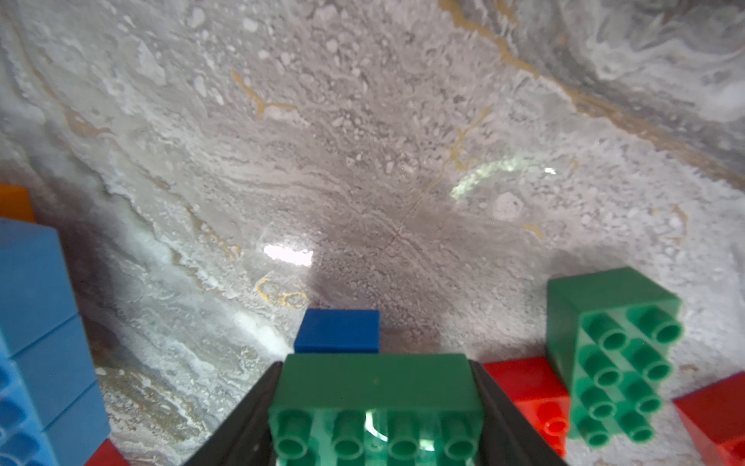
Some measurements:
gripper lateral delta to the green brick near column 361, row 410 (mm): left: 4
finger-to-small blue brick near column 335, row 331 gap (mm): 21
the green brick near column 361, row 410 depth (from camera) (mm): 75
